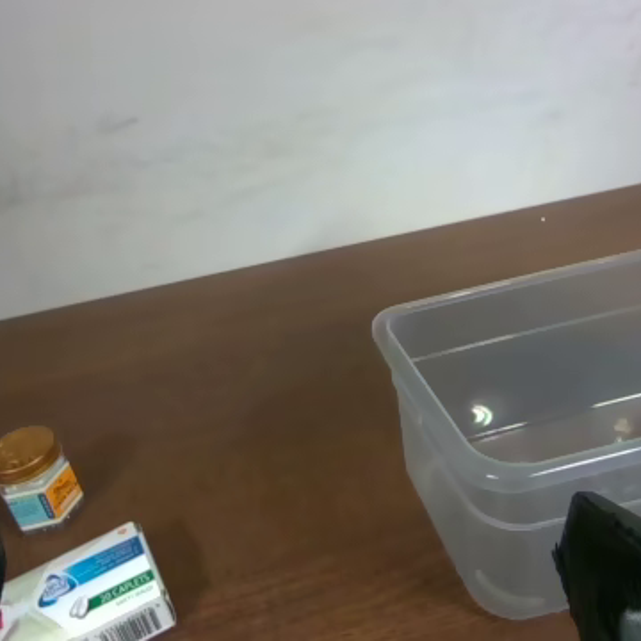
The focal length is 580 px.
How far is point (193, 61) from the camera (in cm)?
52.4
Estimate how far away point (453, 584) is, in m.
0.27
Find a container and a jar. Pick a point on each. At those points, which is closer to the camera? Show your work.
Container: at (618, 376), depth ≈ 34.5 cm
Jar: at (29, 469), depth ≈ 31.3 cm
Depths: 31.3 < 34.5
Closer: jar
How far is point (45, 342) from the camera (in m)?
0.54
